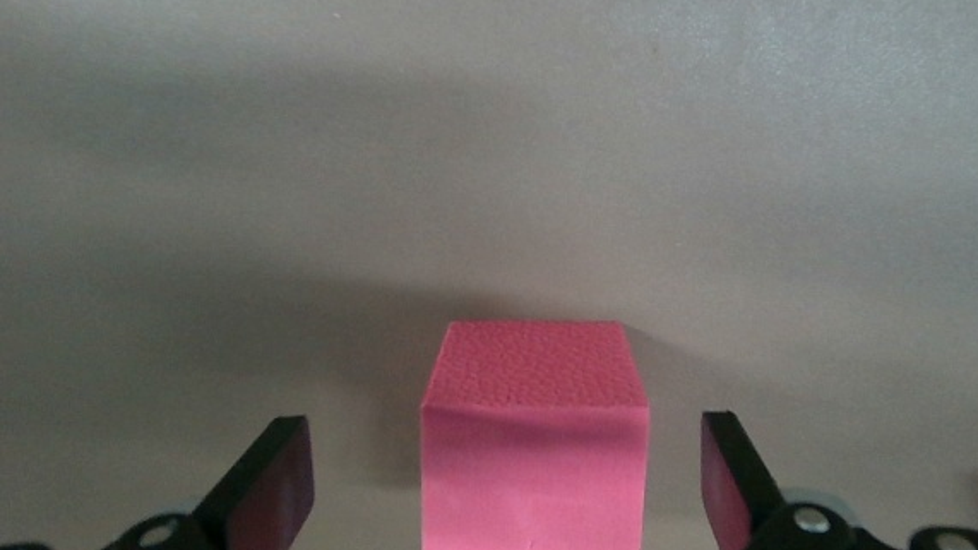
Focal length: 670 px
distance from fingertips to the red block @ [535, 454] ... 0.011 m
